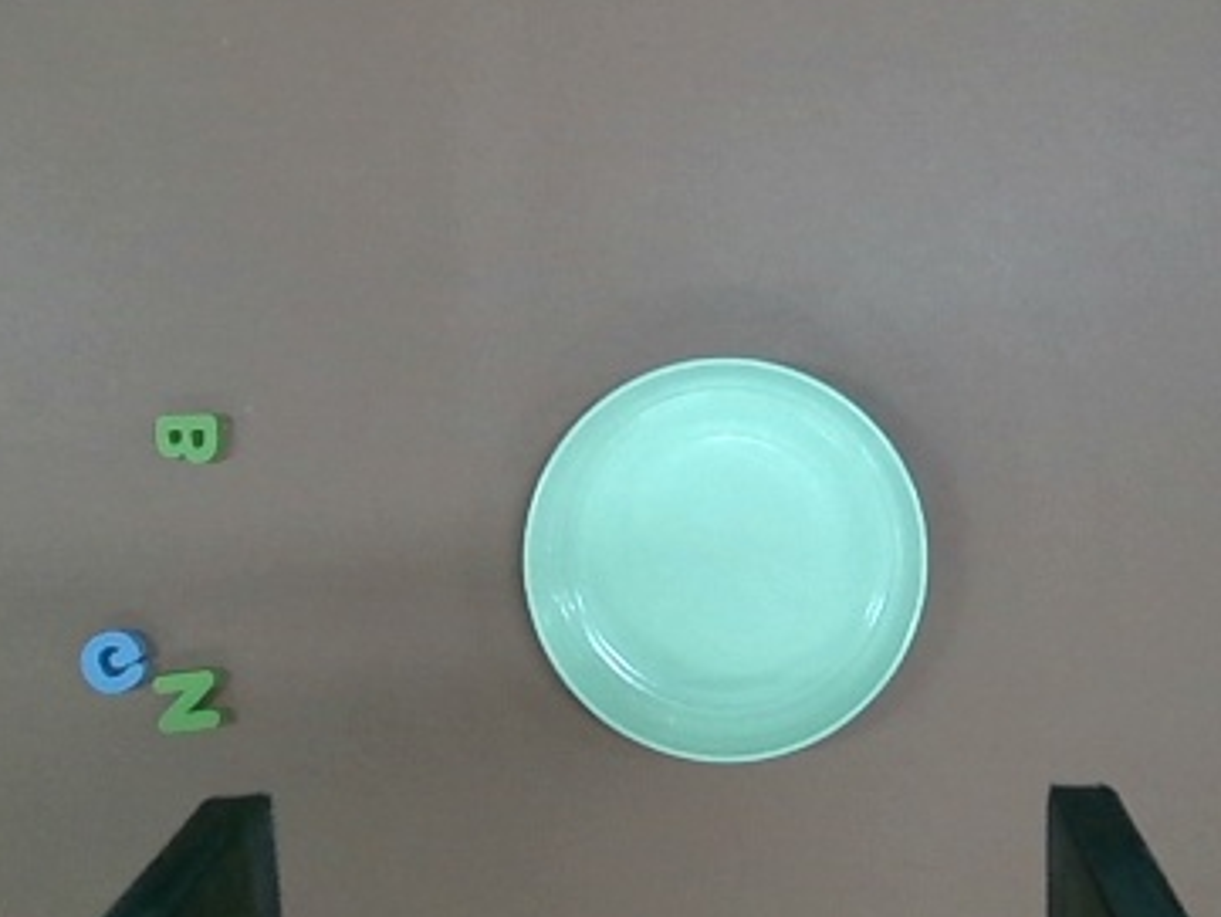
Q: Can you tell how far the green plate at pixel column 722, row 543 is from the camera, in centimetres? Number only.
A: 66.3
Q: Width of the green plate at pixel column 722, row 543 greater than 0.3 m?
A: no
